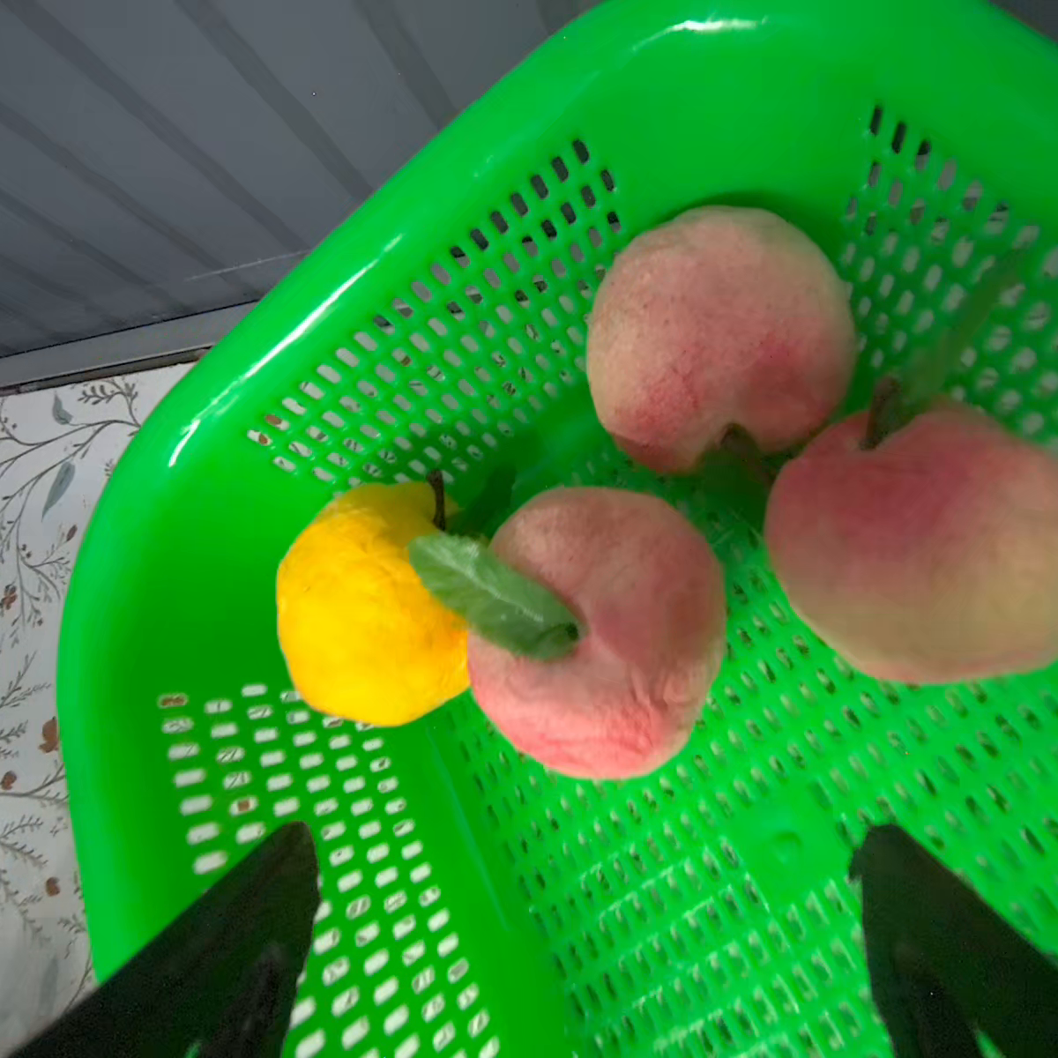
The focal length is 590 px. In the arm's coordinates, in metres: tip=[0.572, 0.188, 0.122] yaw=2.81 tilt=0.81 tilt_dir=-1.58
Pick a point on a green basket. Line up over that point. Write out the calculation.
Green basket: at (160, 512)
Where the gripper would land: (697, 788)
Error right in the picture ≈ -0.127 m
Error up in the picture ≈ 0.067 m
Picture right, in the arm's axes = (cos(yaw), sin(yaw)) = (cos(2.81), sin(2.81)) = (-0.946, 0.326)
Picture up, in the arm's axes = (-sin(yaw), cos(yaw)) = (-0.326, -0.946)
Move = error right × picture right + error up × picture up = -0.127 × (-0.946, 0.326) + 0.067 × (-0.326, -0.946) = (0.098, -0.105) m
Target = tip + move = (0.572, 0.188) + (0.098, -0.105) = (0.670, 0.083) m
Distance to move = √(0.098² + (-0.105)²) = 0.144 m
Lined up before the move (within 0.02 m)? 0.144 ≥ 0.02, so no
